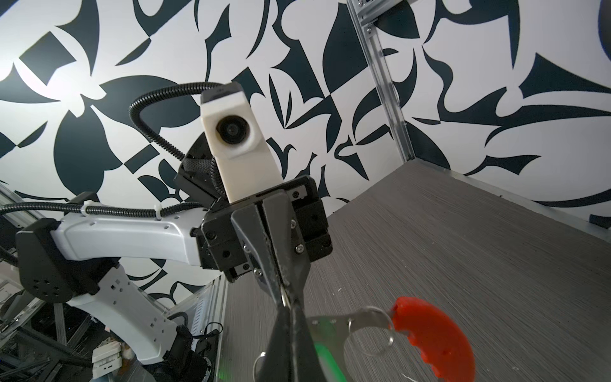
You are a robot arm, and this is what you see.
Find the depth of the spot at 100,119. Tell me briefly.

It's 20.8 inches away.

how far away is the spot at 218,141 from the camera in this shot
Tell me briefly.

5.3 inches.

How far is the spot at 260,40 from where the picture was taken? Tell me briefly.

It's 21.0 inches away.

